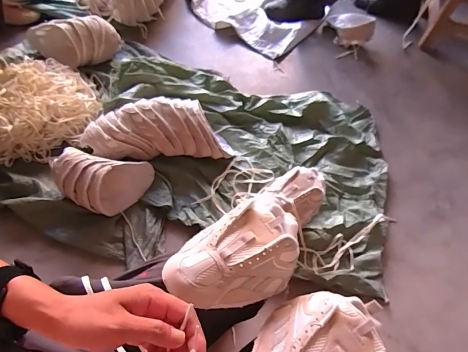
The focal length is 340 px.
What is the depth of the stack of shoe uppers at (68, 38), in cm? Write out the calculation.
Edges: (32, 48), (120, 37)
True span ≈ 31.8 cm
Span in the image = √((120 − 32)² + (48 − 37)²) = 89 px
Distance from the camera = focal length × true span ÷ span in the image = 340 × 31.8 ÷ 89 = 121.5 cm
